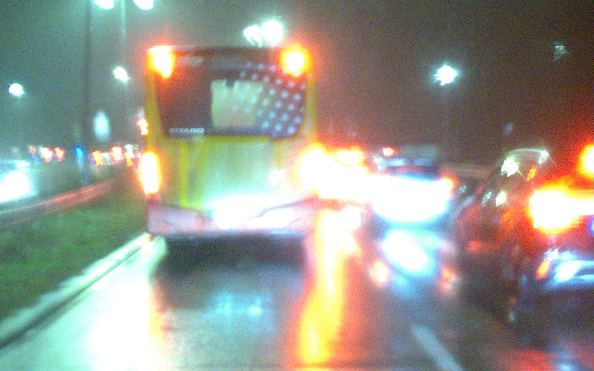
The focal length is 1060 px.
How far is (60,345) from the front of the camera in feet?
28.4

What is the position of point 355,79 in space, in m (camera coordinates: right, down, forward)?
(3.95, -6.65, 69.18)

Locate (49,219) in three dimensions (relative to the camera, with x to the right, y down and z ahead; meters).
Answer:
(-4.30, 0.66, 18.52)

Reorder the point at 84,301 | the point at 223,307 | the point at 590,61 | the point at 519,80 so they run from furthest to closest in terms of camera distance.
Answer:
the point at 519,80, the point at 590,61, the point at 223,307, the point at 84,301

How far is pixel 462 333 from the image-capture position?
30.6 ft

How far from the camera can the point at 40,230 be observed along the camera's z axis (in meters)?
17.8

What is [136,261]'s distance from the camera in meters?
15.4

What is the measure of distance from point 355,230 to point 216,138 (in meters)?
14.7

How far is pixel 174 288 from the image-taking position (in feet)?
49.6

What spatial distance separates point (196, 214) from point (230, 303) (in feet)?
4.40

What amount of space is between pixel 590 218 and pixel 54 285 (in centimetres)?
618

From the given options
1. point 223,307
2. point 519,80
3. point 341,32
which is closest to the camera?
point 223,307

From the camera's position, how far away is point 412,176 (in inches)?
844

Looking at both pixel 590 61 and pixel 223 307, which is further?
pixel 590 61

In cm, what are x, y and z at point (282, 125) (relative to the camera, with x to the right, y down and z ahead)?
(-18, -79, 1504)

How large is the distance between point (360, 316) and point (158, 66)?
6366 millimetres

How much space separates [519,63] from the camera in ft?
194

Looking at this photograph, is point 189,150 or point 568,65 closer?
point 189,150

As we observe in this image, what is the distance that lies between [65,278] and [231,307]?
2720mm

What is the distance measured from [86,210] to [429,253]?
23.4 ft

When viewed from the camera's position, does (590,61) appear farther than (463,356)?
Yes

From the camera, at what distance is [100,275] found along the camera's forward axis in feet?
44.9

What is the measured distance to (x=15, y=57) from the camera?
1273cm
